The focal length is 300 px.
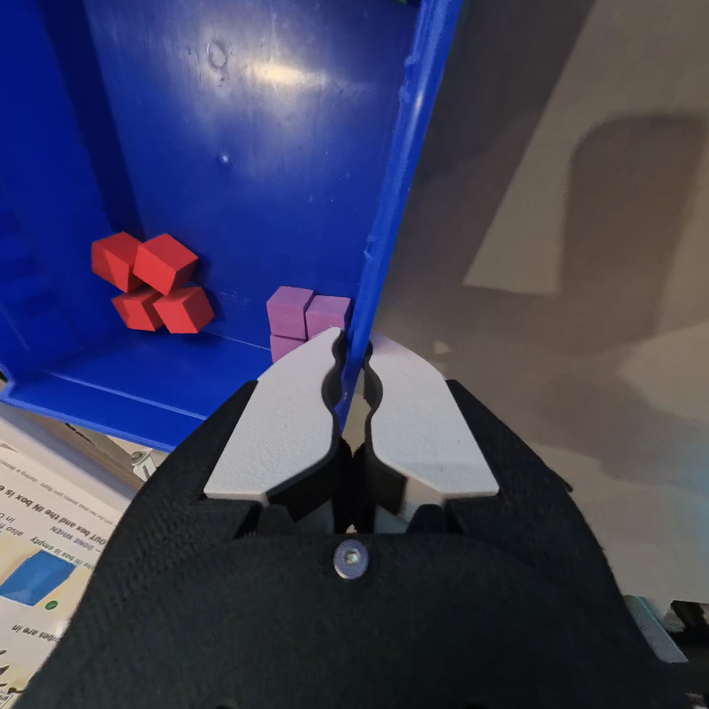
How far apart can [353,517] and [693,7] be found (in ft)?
0.86

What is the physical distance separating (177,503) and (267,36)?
18.5cm

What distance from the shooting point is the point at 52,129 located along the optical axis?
0.537 feet

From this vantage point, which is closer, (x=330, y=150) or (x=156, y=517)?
(x=156, y=517)

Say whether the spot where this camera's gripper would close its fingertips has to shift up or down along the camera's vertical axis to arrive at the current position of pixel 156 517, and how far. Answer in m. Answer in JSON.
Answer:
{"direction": "down", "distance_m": 0.042}

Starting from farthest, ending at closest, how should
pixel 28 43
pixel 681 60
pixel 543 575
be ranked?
1. pixel 28 43
2. pixel 681 60
3. pixel 543 575

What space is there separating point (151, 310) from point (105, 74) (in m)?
0.13

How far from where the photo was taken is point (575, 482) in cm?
27.4

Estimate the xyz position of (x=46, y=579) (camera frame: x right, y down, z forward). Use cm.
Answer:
(-22.9, 16.7, 22.1)

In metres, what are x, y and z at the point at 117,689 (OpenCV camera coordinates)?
(-0.030, 0.042, 0.037)

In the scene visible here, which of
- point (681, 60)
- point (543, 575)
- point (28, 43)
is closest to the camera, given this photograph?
point (543, 575)

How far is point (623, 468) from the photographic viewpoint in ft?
0.83

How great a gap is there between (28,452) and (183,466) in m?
0.22

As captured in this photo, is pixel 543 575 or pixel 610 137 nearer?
pixel 543 575

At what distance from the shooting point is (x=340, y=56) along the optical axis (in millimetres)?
131

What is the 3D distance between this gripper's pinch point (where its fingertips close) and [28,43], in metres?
0.21

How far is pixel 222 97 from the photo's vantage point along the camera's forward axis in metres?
0.15

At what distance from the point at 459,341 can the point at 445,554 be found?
177 mm

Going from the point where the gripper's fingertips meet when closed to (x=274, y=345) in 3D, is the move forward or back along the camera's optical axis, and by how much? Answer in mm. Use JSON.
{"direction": "forward", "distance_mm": 64}

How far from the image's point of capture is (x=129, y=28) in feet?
0.46

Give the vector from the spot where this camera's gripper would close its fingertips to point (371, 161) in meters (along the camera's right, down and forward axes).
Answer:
(0.009, -0.089, 0.009)

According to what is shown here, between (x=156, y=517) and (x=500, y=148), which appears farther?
(x=500, y=148)

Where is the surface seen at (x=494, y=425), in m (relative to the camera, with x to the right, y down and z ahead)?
(0.037, 0.019, 0.079)

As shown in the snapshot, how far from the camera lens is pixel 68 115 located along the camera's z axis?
16.7 centimetres

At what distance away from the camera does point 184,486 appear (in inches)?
2.56

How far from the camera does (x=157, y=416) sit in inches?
7.33

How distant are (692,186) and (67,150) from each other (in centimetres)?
32.7
